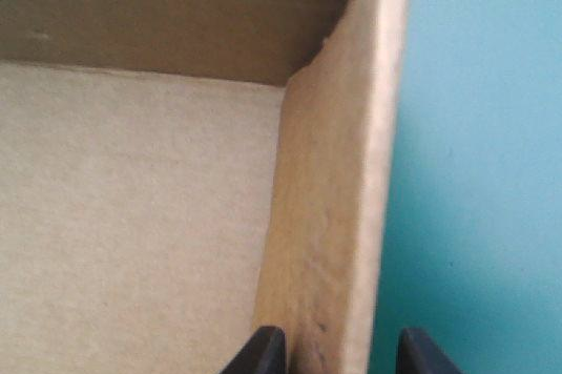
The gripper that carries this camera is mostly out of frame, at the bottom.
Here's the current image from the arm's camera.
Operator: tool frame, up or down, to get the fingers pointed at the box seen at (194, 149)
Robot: up
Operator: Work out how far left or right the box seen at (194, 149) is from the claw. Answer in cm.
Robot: left by 5
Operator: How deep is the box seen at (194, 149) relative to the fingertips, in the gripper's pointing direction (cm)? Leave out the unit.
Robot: 8
